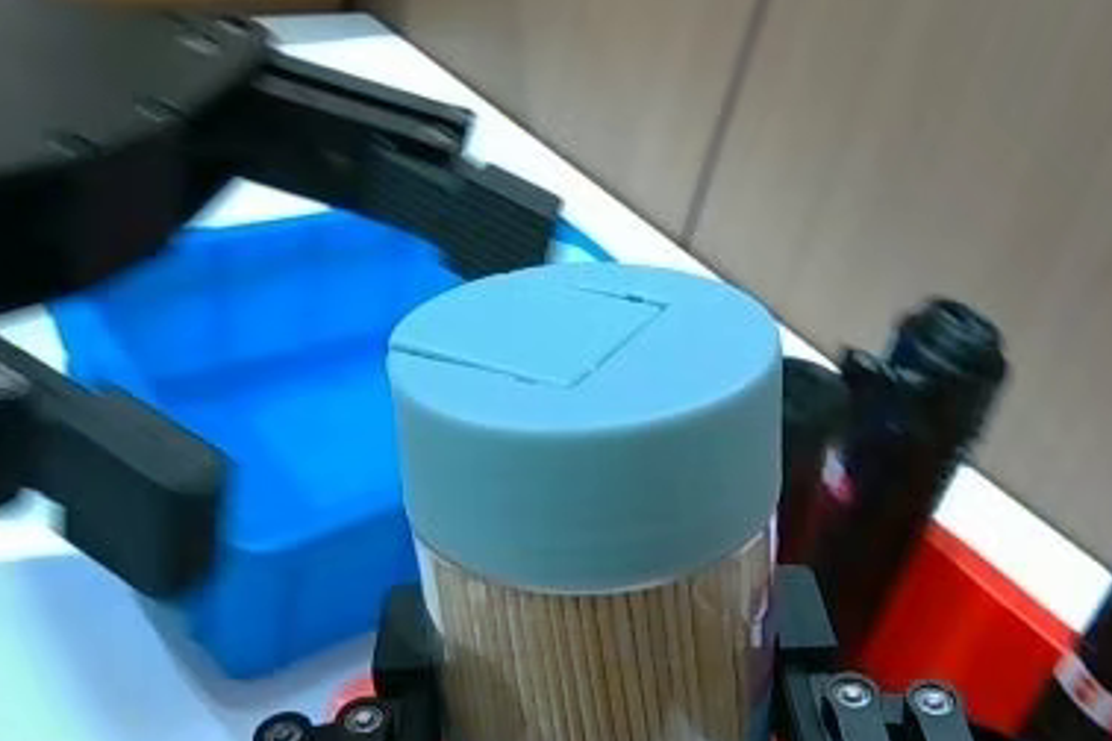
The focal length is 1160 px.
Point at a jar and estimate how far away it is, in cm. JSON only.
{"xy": [589, 410], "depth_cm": 11.9}
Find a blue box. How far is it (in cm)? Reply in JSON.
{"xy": [248, 330], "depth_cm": 51.2}
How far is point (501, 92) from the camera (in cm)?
83.7
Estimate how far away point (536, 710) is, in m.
0.13
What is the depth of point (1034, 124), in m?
0.55
